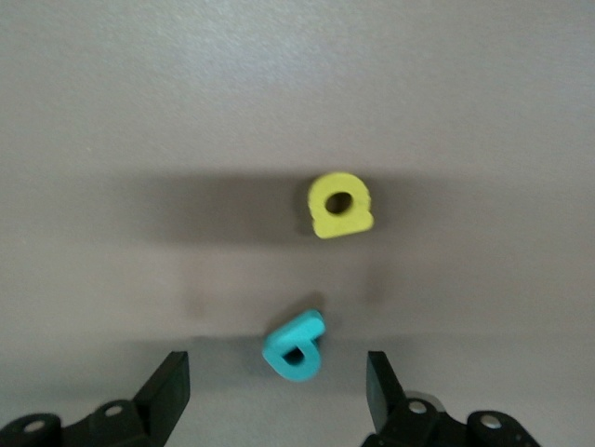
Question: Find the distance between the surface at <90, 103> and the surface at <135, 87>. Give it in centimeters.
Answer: About 1.8 cm apart.

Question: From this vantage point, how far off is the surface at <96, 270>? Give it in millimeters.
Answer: The surface at <96, 270> sits about 152 mm away.

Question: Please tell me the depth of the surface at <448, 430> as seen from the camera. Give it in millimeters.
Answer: That's 104 mm.

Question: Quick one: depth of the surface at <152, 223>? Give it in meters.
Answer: Depth: 0.148 m.

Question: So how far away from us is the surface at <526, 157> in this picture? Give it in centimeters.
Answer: Roughly 14.8 cm from the viewpoint.

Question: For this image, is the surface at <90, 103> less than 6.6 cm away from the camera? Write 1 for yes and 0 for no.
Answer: 0

